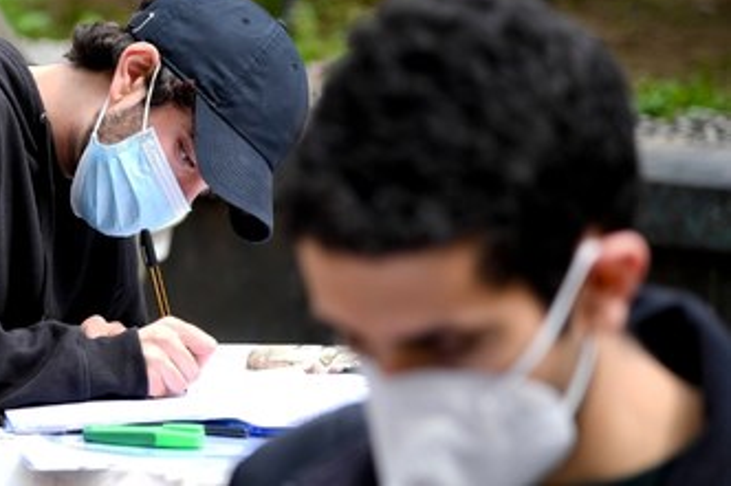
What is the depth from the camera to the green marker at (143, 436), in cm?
497.3
